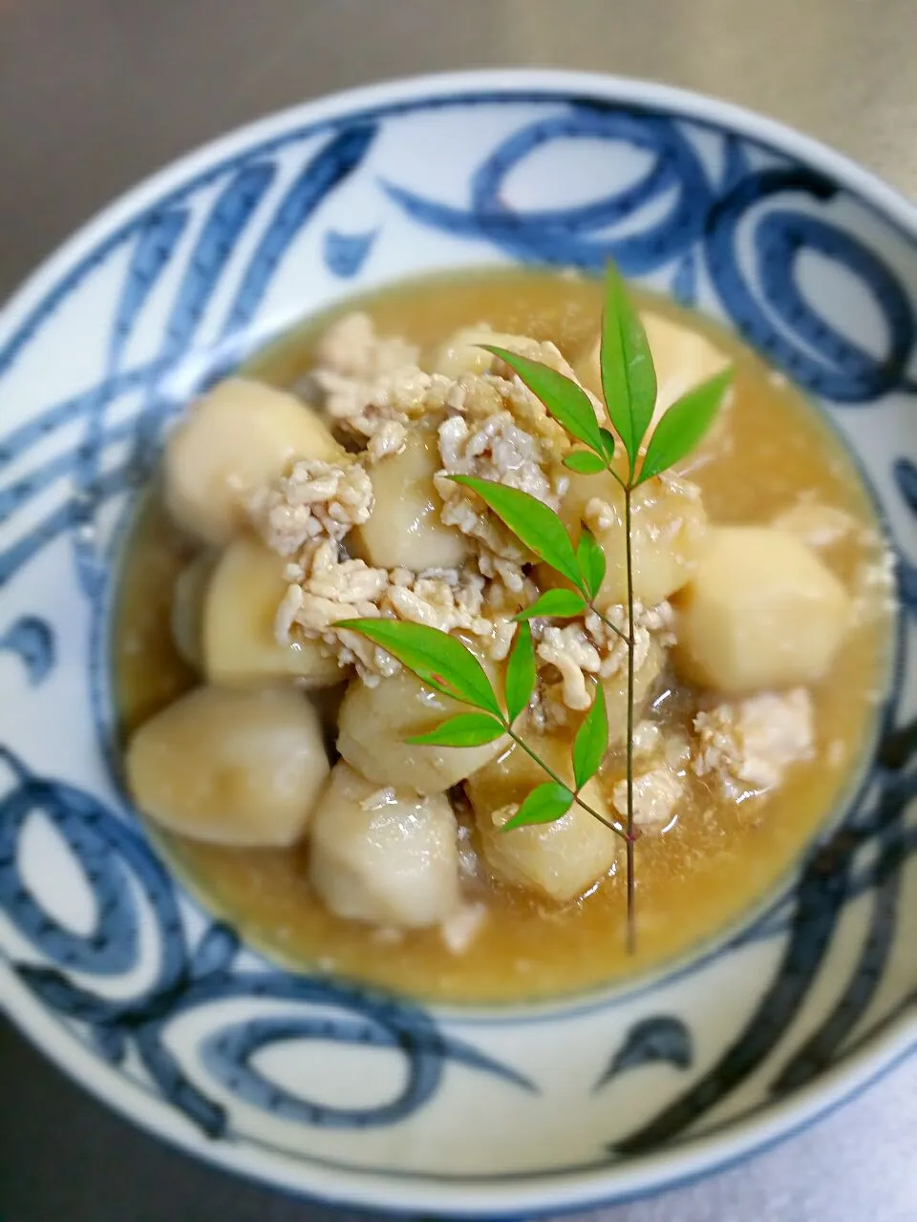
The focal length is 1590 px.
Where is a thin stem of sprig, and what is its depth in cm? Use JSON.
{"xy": [631, 724], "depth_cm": 31.4}
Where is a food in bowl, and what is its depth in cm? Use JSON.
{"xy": [433, 553], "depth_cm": 31.7}
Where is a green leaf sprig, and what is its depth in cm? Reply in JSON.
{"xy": [563, 559], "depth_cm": 29.1}
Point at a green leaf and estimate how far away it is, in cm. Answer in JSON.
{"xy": [627, 367], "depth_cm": 28.3}
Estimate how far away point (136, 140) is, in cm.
44.9
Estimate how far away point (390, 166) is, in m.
0.385
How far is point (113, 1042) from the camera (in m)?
0.302
